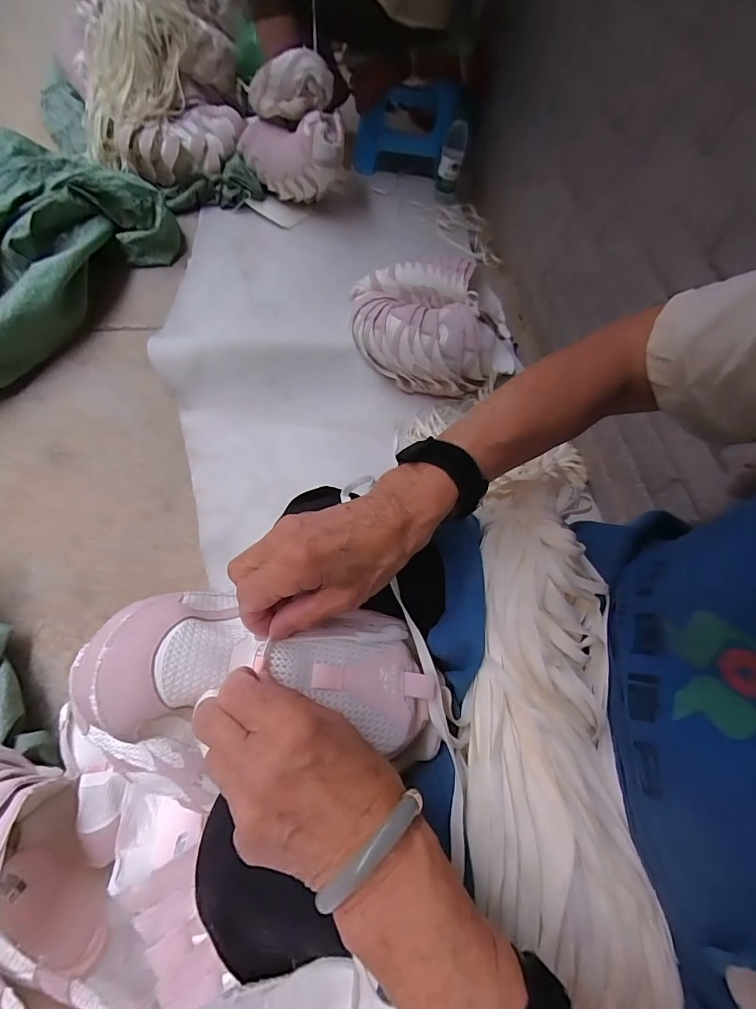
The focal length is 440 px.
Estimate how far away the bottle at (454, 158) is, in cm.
126.4
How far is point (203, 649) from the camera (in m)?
0.27
